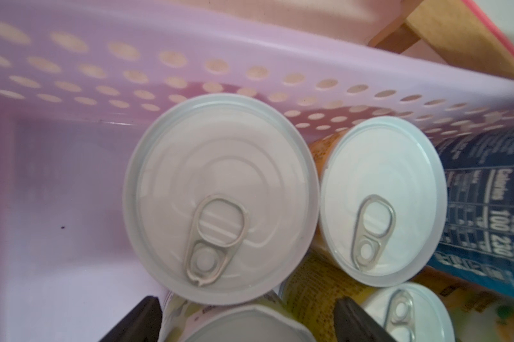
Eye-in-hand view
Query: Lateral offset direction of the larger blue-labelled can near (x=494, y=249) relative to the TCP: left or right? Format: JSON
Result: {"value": "right"}
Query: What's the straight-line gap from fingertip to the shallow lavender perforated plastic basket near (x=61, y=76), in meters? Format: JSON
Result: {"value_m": 0.115}
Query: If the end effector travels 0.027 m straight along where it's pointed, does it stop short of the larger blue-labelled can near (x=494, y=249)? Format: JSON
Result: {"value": false}
